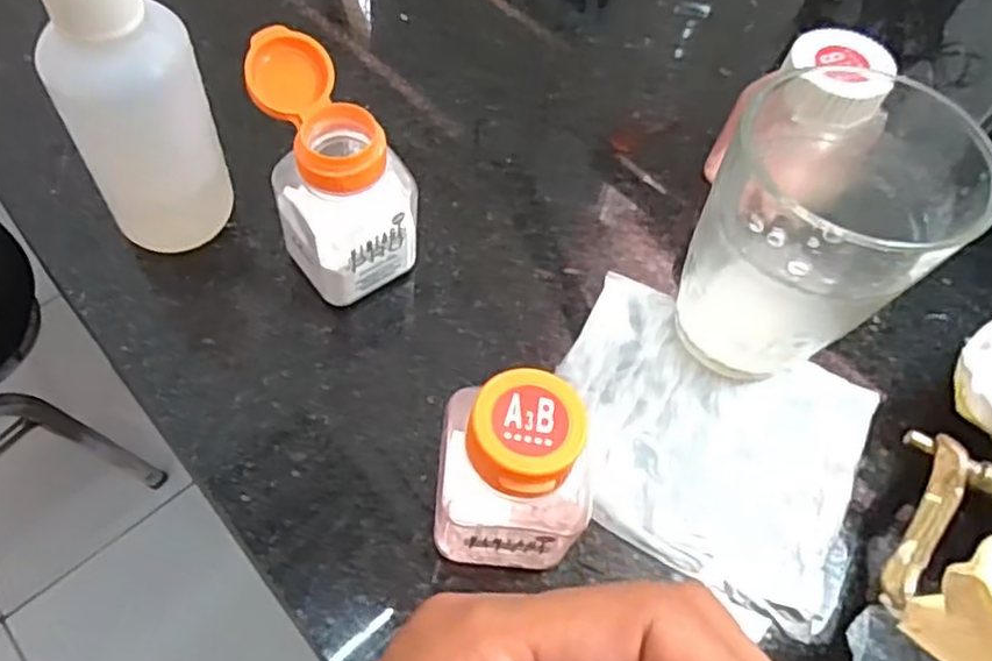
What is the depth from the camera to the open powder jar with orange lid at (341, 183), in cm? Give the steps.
Edge pixels: (281, 24), (350, 306)
Real span across the line of sight ≈ 10.5 cm
Span in pixels = √((350 − 281)² + (306 − 24)²) = 290 px
Focal length ≈ 740 px
Distance from the camera = focal length × real span / span in pixels = 740 × 10.5 / 290 = 26.8 cm
